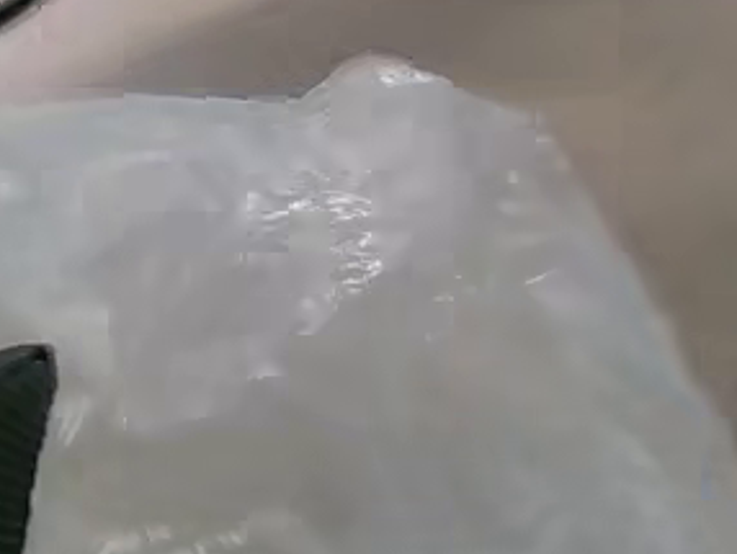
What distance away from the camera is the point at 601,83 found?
0.248 meters

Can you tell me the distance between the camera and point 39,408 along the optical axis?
96 millimetres

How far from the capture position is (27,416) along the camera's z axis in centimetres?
9.1

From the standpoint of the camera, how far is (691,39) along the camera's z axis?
25.5 cm

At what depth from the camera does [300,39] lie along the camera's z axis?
0.286 meters

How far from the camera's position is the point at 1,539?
0.272 feet
